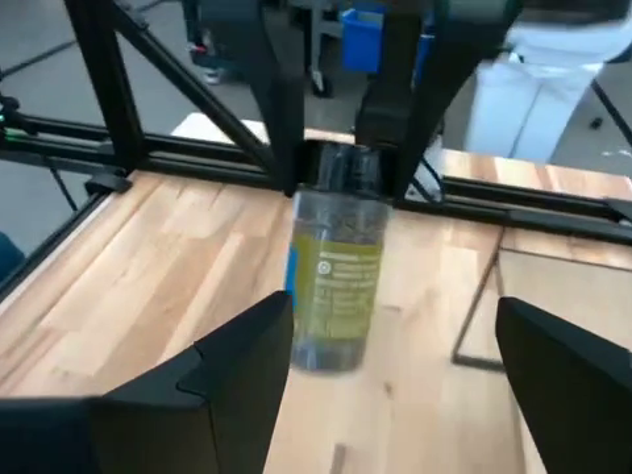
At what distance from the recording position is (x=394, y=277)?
1.621 ft

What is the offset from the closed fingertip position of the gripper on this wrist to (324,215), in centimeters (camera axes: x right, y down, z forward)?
(-1.7, -2.8, 7.5)

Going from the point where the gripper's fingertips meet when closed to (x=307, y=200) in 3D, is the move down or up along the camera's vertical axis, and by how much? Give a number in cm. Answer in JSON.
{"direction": "up", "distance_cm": 3.5}

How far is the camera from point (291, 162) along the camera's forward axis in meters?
0.189

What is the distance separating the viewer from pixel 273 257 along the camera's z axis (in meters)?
0.517

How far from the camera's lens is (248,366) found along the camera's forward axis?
2.92 inches

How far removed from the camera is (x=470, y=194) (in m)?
0.598

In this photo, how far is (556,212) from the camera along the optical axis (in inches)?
22.82

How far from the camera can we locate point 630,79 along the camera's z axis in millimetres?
2927

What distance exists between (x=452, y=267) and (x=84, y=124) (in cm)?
59.8

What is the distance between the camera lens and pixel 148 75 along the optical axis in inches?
101.87

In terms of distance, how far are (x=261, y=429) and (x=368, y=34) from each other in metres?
1.960

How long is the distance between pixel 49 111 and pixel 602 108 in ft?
10.376

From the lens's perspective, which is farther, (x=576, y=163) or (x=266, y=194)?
(x=576, y=163)

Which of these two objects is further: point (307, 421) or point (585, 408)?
point (307, 421)

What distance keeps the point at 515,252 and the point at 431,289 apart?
0.565ft

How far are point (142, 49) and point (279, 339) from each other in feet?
1.735

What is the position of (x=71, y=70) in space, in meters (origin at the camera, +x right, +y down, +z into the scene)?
(-1.411, -0.968, 2.615)

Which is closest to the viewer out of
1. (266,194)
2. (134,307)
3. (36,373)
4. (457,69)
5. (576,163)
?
(457,69)

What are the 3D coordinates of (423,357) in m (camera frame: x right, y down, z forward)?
(0.107, 0.119, 0.414)

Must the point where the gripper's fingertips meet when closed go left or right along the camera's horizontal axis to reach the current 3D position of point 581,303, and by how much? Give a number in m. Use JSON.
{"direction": "right", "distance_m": 0.163}

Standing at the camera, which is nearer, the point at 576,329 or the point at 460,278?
the point at 576,329

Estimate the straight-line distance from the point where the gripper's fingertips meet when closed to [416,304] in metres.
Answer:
0.370

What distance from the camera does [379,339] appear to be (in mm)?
430

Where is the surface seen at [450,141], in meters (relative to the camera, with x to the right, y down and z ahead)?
(0.662, -0.467, 2.038)

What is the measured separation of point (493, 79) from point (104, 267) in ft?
5.131

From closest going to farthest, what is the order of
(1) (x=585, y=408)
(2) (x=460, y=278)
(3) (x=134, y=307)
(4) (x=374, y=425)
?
(1) (x=585, y=408), (4) (x=374, y=425), (3) (x=134, y=307), (2) (x=460, y=278)
